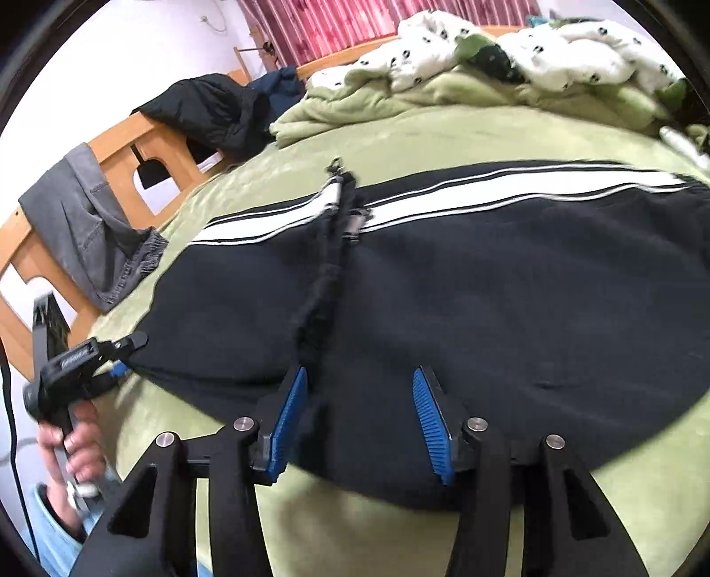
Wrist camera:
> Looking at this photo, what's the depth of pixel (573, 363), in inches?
4 inches
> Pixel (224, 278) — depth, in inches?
10 inches
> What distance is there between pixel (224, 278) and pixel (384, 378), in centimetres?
19 centimetres
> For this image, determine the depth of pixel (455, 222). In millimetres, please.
196 millimetres
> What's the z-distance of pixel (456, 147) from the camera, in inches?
14 inches
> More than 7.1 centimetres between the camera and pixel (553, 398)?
yes
